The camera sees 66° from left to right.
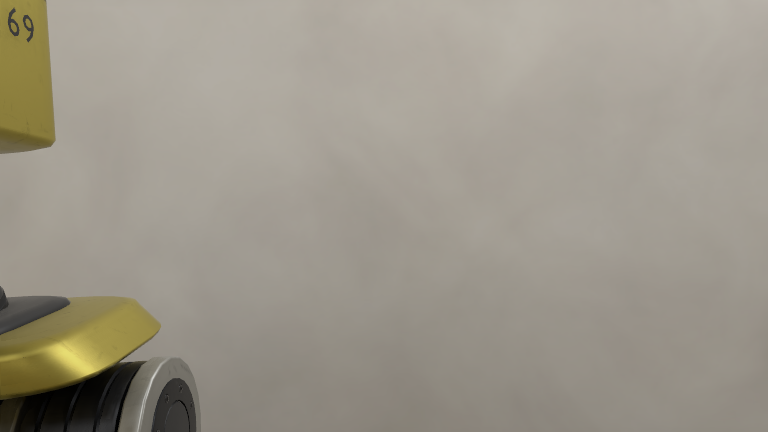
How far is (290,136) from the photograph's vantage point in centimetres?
123.8

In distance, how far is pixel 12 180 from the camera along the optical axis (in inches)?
49.30

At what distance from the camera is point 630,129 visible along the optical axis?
4.003 feet

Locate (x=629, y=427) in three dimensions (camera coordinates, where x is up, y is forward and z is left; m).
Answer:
(-0.436, 1.211, -0.506)

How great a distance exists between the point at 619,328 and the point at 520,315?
20.5 centimetres

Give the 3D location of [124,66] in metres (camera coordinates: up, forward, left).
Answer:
(0.318, 1.250, 0.551)

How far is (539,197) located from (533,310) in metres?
0.235

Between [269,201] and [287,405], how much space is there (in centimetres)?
42.9

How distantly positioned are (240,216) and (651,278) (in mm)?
864

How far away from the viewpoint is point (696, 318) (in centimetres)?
121.1

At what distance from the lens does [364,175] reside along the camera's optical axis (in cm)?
123.3

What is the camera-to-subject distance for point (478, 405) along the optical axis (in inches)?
48.02

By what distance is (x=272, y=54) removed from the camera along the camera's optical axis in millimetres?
1242

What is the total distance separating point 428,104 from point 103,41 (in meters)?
0.704

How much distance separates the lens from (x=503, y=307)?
1221 mm

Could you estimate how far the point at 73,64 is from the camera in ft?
4.109

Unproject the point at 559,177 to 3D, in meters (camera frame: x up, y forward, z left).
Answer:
(0.080, 1.222, -0.365)

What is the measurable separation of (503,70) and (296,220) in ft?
1.755
